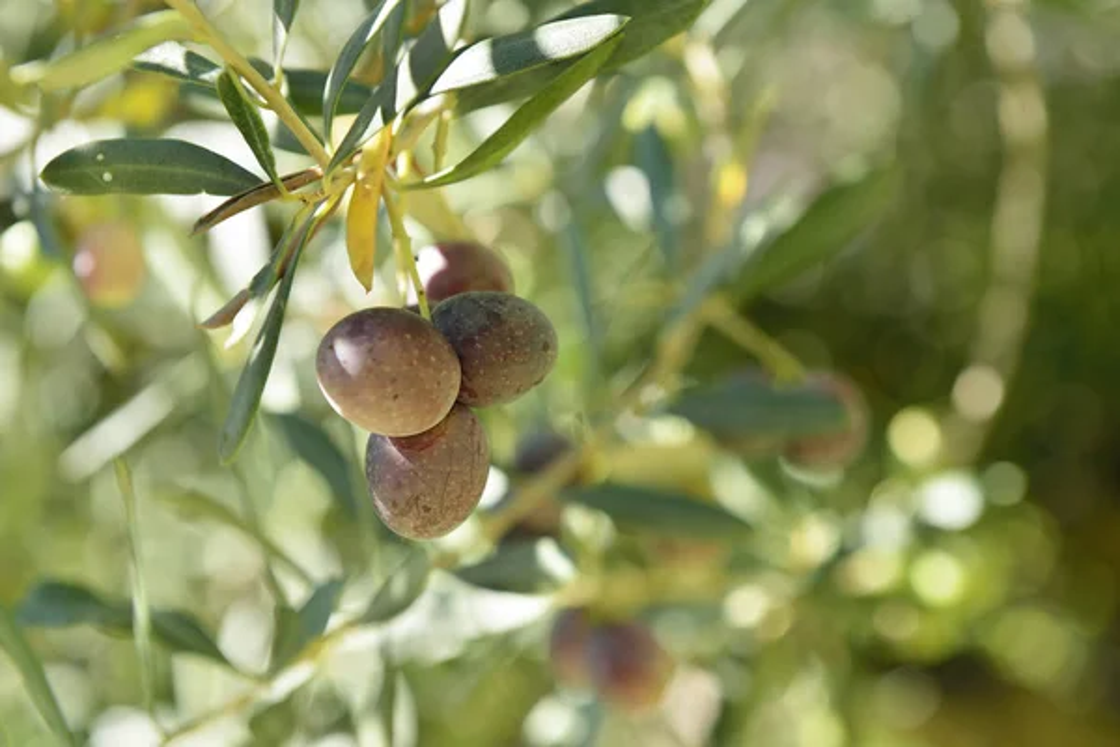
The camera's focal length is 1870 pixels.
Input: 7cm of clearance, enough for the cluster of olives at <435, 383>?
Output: yes
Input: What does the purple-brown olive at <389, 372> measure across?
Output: 1.8cm
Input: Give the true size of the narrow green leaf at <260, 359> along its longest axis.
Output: 3.6cm
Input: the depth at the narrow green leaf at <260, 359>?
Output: 26.2cm
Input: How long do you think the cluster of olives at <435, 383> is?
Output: 4.4cm
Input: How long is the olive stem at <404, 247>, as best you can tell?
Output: 2.1cm
